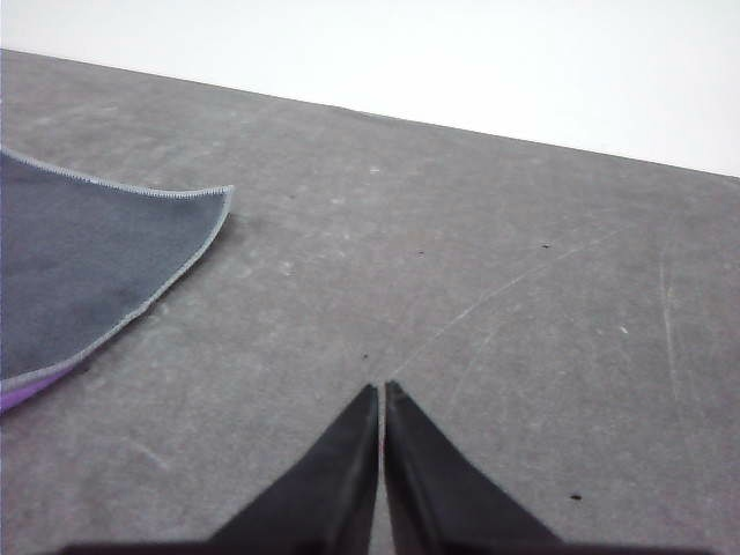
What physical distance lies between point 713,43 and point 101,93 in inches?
28.56

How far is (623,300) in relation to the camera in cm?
39.1

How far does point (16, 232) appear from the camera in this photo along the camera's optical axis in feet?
1.20

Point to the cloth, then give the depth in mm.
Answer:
(93,260), 350 mm

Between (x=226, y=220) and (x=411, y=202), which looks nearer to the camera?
(x=226, y=220)

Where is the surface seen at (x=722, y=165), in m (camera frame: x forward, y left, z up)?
(0.668, -0.435, 0.140)

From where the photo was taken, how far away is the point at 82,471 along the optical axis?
0.734ft

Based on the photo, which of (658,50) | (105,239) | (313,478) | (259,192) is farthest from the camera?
(658,50)

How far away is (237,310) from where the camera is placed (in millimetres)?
326

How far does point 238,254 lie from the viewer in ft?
1.24

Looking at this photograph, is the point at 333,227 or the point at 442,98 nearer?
the point at 333,227

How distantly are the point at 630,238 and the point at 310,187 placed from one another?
0.30 m

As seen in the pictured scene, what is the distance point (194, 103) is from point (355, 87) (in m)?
0.21

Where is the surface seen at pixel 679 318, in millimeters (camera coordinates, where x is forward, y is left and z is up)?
(379, -216, -31)

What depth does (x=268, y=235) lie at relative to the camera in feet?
1.34

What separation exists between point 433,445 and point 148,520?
0.17 metres

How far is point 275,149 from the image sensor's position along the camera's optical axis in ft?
1.83

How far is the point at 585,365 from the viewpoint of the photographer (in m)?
0.32
